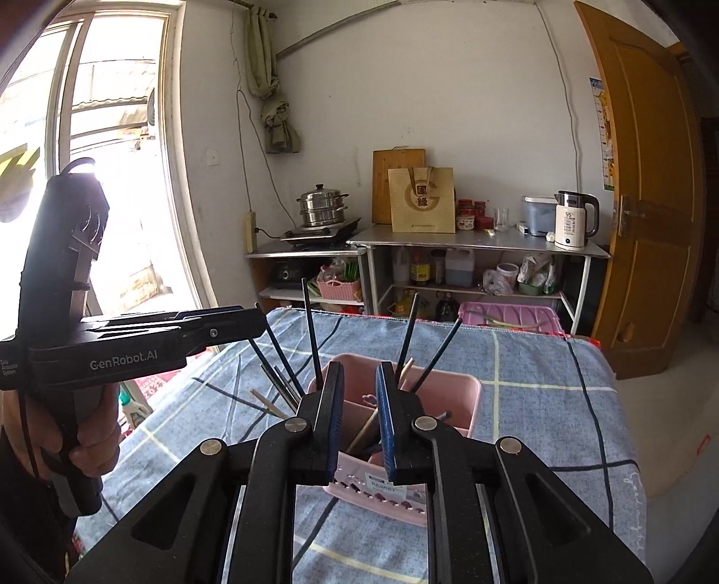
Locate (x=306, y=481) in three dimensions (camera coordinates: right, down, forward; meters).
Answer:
(-0.014, 0.049, 0.063)

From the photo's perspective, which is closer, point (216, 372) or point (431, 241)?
point (216, 372)

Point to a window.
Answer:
(104, 157)

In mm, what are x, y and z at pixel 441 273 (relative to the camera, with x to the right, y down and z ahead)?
(467, -156, 1481)

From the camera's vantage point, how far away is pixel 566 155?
100.3 cm

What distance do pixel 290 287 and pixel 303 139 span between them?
0.961 m

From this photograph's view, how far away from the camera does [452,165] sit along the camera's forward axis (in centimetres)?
130.8

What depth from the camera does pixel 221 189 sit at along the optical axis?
1.256 m

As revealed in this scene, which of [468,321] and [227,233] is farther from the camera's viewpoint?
[227,233]

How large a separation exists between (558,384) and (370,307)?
41.72 inches

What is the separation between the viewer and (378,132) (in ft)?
4.524

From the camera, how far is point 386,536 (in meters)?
0.204

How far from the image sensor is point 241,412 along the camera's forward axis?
388 millimetres

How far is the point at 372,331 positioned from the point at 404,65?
5.022 ft

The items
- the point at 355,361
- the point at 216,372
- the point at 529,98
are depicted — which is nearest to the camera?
the point at 355,361

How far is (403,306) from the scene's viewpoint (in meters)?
1.526

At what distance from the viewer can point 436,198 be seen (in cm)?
118.7

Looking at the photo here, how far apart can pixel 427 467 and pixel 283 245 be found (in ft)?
4.990
